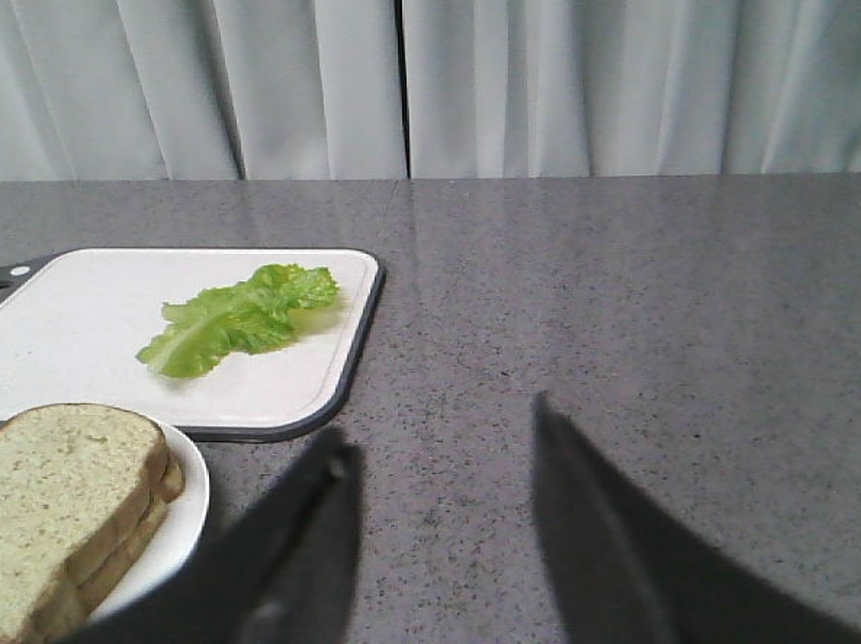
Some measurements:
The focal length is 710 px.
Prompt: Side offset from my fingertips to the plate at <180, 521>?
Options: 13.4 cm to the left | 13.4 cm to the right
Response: 13.4 cm to the left

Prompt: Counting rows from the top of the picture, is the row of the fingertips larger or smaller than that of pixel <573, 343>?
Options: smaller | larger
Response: larger

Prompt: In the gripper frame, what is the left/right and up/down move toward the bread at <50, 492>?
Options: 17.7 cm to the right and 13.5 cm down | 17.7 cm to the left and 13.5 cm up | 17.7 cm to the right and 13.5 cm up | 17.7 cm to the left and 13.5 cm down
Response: 17.7 cm to the left and 13.5 cm down

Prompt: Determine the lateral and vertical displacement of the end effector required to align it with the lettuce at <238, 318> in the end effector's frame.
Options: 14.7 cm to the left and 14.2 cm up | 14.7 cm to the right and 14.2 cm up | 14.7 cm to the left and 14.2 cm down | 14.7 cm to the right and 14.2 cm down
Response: 14.7 cm to the left and 14.2 cm down

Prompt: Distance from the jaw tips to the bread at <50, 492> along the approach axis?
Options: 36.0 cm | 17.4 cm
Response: 17.4 cm

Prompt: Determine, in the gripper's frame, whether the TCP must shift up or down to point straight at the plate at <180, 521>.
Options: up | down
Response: down

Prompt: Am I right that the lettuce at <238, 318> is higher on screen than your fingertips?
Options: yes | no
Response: yes

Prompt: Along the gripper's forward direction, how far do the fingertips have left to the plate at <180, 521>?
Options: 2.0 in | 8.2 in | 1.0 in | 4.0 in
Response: 8.2 in

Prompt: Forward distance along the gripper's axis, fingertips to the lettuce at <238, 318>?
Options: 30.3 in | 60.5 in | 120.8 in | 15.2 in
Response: 15.2 in

